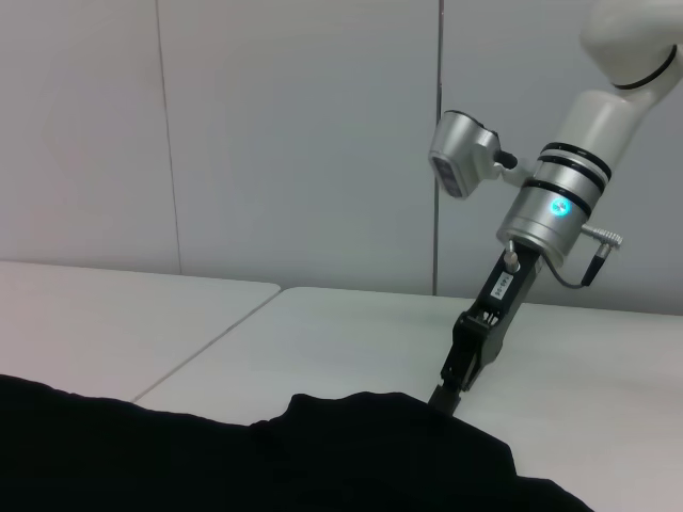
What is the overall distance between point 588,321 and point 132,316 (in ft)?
1.772

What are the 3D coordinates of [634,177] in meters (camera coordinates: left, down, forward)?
(-0.359, -0.099, 0.785)

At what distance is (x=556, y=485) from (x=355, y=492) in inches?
4.98

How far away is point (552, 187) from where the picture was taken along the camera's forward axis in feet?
1.669

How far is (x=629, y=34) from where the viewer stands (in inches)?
18.66

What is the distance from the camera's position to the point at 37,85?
961mm

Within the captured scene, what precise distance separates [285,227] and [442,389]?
44.8cm

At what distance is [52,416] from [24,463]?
0.067 m

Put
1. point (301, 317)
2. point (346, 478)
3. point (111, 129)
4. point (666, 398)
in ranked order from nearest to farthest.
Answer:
point (346, 478) < point (666, 398) < point (301, 317) < point (111, 129)

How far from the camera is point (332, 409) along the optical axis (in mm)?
541

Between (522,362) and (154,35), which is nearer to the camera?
(522,362)

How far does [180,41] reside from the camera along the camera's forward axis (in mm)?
889

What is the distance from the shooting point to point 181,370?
2.109 ft

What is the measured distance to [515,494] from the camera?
40.7cm

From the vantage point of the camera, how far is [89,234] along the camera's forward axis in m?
1.012

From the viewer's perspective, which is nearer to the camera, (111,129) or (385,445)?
(385,445)

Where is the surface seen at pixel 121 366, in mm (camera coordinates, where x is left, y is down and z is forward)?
(213, 107, 656)

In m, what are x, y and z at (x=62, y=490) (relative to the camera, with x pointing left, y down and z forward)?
(0.182, 0.154, 0.440)

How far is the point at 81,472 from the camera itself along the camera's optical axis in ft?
1.514

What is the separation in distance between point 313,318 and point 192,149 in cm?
32.4

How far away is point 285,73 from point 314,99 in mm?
52

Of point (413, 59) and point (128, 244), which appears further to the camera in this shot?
point (128, 244)

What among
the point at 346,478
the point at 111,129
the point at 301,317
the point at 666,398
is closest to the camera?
the point at 346,478
